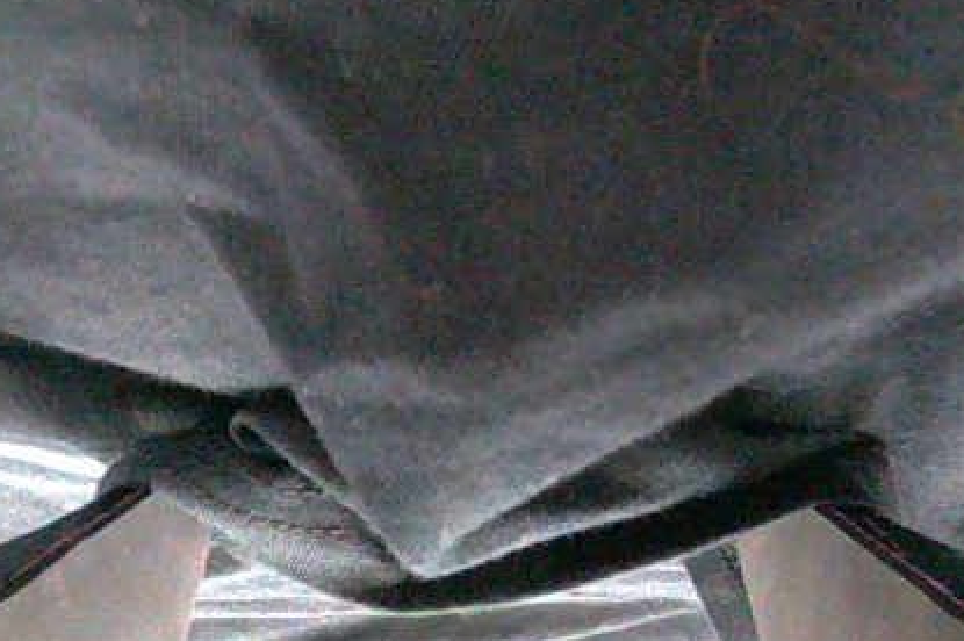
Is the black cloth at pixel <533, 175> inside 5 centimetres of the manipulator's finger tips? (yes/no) No.
